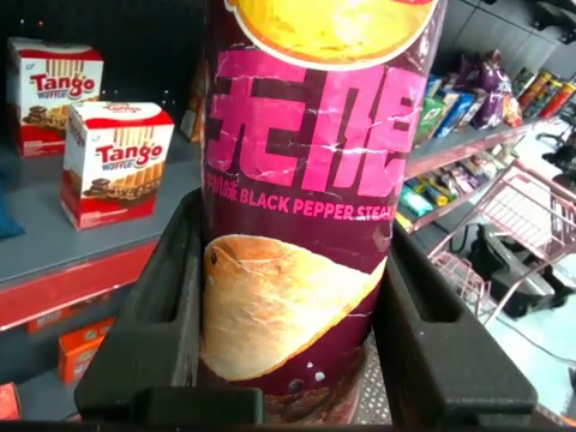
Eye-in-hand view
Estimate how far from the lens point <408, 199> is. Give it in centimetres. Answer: 154 cm.
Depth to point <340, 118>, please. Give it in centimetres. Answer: 8 cm.
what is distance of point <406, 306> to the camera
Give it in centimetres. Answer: 9 cm.
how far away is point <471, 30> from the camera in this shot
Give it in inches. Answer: 49 in.
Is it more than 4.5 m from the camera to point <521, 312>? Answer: Nope.
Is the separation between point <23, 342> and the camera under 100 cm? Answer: Yep.
